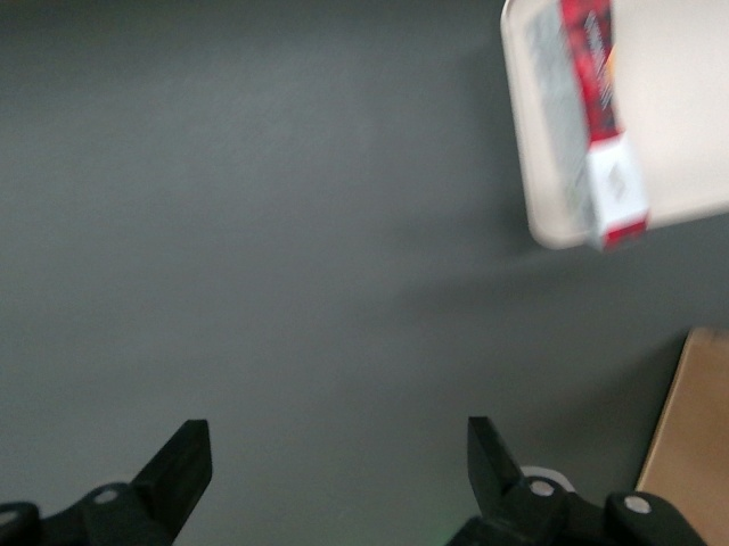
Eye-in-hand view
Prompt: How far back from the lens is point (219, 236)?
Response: Around 19.5 inches.

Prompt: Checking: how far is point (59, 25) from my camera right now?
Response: Around 17.3 inches.

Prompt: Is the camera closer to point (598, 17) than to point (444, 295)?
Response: Yes

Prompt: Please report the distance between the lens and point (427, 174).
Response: It's roughly 18.6 inches from the lens.

